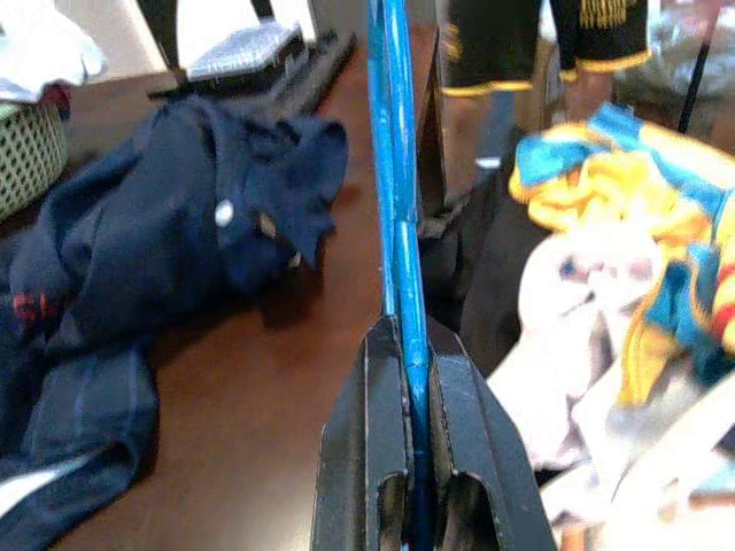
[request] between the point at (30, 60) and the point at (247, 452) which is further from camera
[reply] the point at (30, 60)
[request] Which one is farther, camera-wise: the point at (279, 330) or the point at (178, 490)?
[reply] the point at (279, 330)
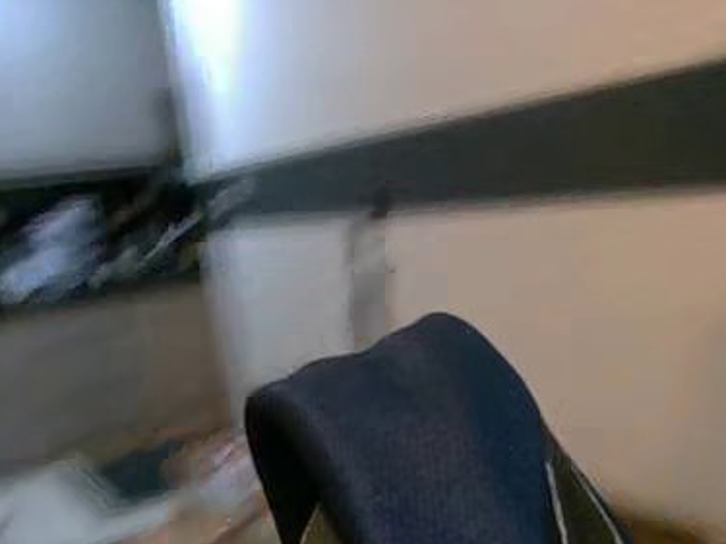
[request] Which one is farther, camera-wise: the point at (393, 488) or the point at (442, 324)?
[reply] the point at (442, 324)
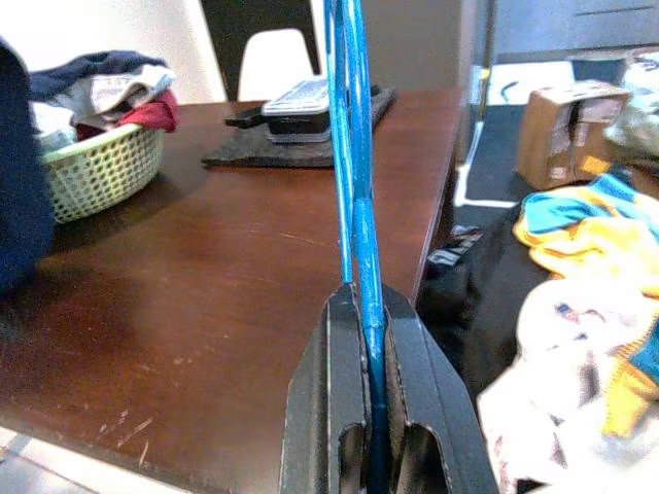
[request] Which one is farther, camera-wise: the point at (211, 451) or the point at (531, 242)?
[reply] the point at (531, 242)
